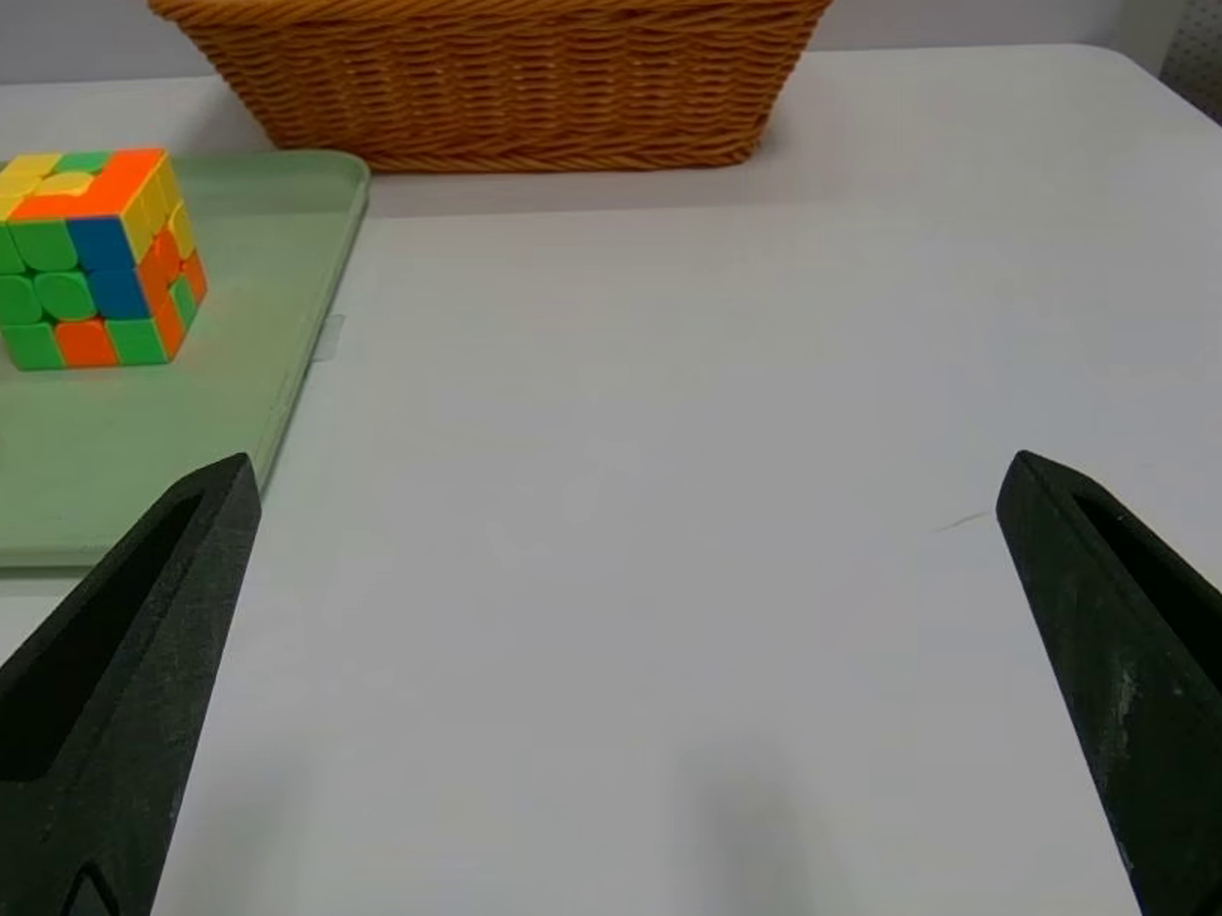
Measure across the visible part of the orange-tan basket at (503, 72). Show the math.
True size ≈ 24.3 cm
Edges: (224, 77), (789, 77)
Apparent size = 789 - 224 = 565 px
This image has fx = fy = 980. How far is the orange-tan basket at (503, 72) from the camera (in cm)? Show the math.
Distance from the camera = focal length * true size / apparent size = 980 * 24.3 / 565 = 42.1 cm
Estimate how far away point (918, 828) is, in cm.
19.7
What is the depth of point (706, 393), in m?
0.32
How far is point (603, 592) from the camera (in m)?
0.25
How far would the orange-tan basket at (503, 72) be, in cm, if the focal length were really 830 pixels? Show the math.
Distance from the camera = focal length * true size / apparent size = 830 * 24.3 / 565 = 35.7 cm
